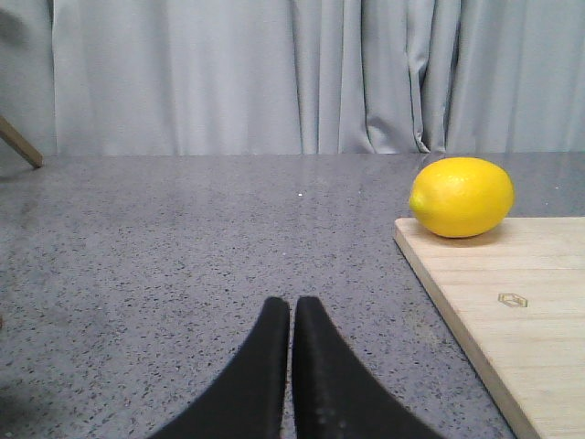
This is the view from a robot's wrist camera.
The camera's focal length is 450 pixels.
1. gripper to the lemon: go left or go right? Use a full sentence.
From the hand's current position, the lemon is to the right.
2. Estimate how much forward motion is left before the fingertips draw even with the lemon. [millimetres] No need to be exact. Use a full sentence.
The remaining forward travel before the fingers are even with the lemon is 220 mm.
